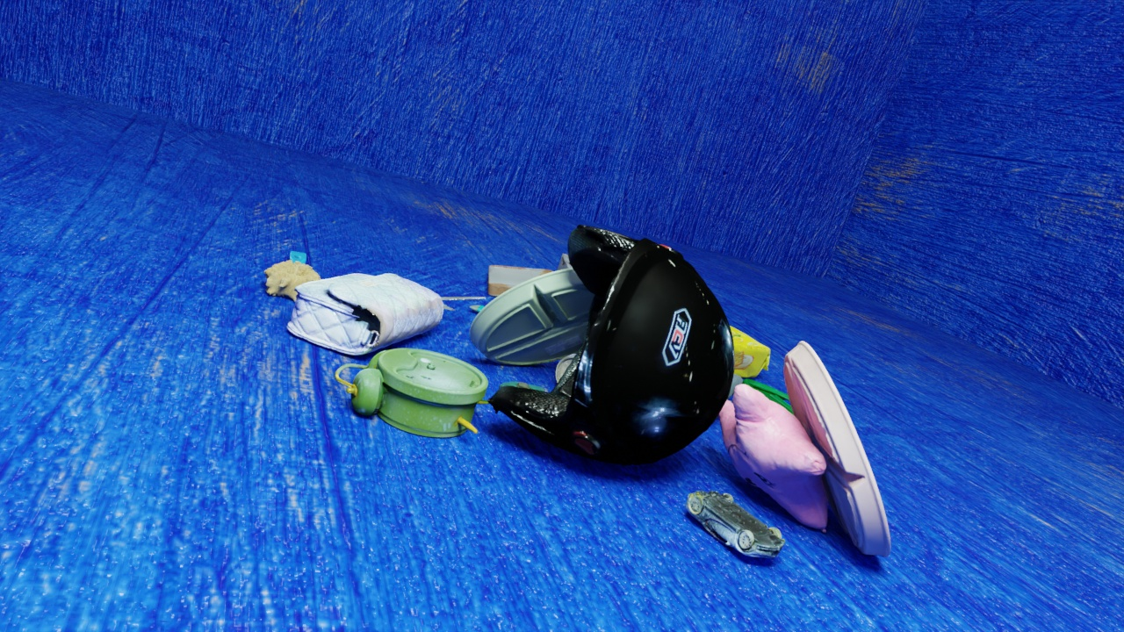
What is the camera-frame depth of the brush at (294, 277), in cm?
120.0
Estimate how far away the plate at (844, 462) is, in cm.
83.3
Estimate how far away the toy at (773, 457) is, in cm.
85.4
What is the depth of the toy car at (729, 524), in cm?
76.7
